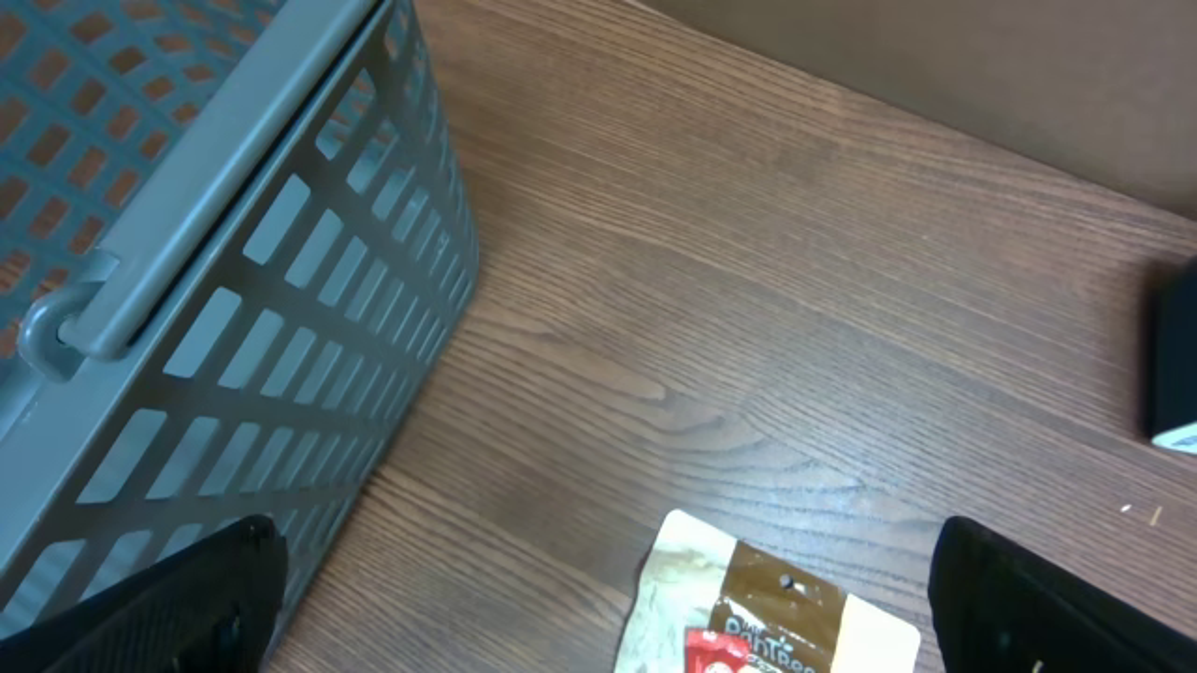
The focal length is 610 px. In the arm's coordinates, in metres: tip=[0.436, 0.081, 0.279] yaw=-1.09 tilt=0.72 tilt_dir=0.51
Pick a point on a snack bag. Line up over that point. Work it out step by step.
Snack bag: at (717, 587)
Where the gripper would land: (607, 516)
Offset right in the picture ≈ 0.062 m
Offset up in the picture ≈ -0.038 m
Picture right, in the arm's axes = (cos(yaw), sin(yaw)) = (cos(-1.09), sin(-1.09)) = (0.462, -0.887)
Picture up, in the arm's axes = (-sin(yaw), cos(yaw)) = (0.887, 0.462)
Move = offset right · picture right + offset up · picture up = 0.062 · (0.462, -0.887) + (-0.038) · (0.887, 0.462) = (-0.005, -0.073) m
Target = tip + move = (0.436, 0.081) + (-0.005, -0.073) = (0.431, 0.008) m
Length of the move = √((-0.005)² + (-0.073)²) = 0.073 m
Lined up to begin with (within 0.02 m)? 0.073 ≥ 0.02, so no
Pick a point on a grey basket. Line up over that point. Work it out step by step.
Grey basket: at (234, 339)
Where the gripper would land: (607, 516)
Offset right in the picture ≈ -0.113 m
Offset up in the picture ≈ 0.054 m
Picture right, in the arm's axes = (cos(yaw), sin(yaw)) = (cos(-1.09), sin(-1.09)) = (0.462, -0.887)
Picture up, in the arm's axes = (-sin(yaw), cos(yaw)) = (0.887, 0.462)
Move = offset right · picture right + offset up · picture up = -0.113 · (0.462, -0.887) + 0.054 · (0.887, 0.462) = (-0.004, 0.125) m
Target = tip + move = (0.436, 0.081) + (-0.004, 0.125) = (0.432, 0.206) m
Length of the move = √((-0.004)² + 0.125²) = 0.125 m
Lined up to begin with (within 0.02 m)? 0.125 ≥ 0.02, so no
